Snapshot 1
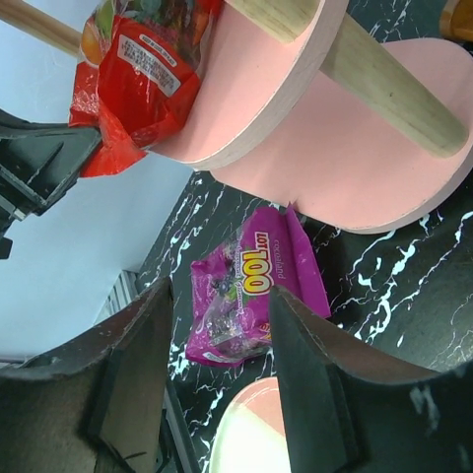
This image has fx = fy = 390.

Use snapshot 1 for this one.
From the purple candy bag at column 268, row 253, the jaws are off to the left as seen in the photo.
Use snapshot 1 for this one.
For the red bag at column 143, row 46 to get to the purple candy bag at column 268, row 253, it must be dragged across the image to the right.
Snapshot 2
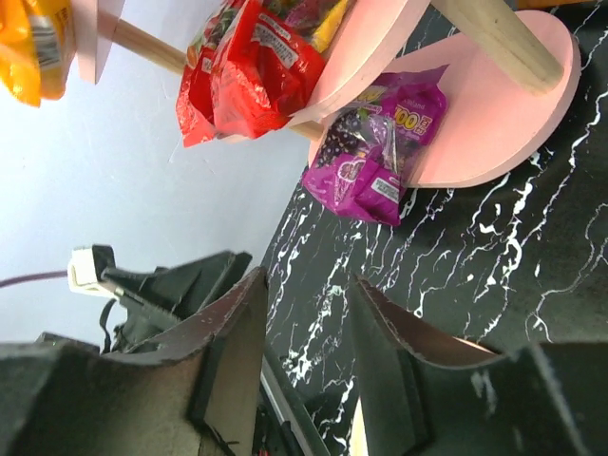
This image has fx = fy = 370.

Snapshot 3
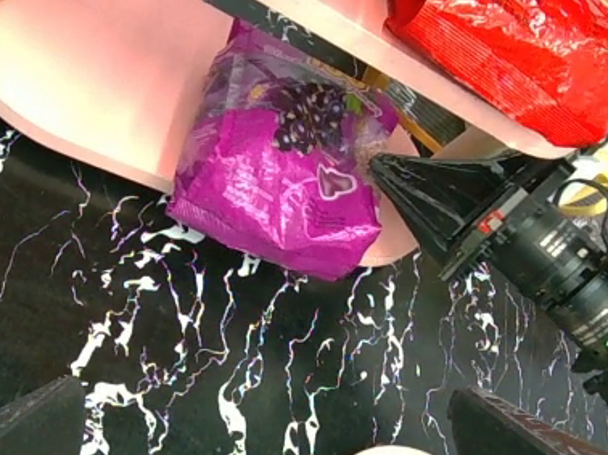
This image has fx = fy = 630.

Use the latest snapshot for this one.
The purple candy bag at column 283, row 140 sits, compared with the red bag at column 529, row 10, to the left in the photo.
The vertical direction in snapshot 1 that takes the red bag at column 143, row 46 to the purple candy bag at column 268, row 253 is down.
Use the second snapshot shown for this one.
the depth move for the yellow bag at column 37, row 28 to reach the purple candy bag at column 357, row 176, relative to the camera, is farther
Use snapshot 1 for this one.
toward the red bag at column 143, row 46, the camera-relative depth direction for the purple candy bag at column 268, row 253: closer
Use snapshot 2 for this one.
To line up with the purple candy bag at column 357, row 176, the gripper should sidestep right.
